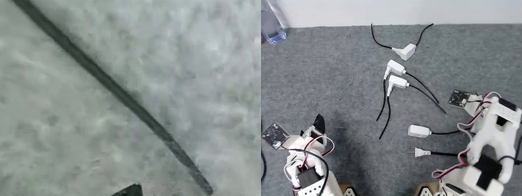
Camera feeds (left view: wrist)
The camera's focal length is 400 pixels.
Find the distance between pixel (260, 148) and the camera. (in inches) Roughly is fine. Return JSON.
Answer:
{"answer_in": 6}
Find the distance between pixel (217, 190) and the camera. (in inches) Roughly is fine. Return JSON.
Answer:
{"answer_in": 6}
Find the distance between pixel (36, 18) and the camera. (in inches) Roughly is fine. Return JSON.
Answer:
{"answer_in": 5}
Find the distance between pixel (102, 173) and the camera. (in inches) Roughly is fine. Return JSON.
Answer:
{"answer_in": 6}
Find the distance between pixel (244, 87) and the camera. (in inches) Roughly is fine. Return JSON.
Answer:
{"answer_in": 6}
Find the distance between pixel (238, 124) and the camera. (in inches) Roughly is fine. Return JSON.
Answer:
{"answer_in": 6}
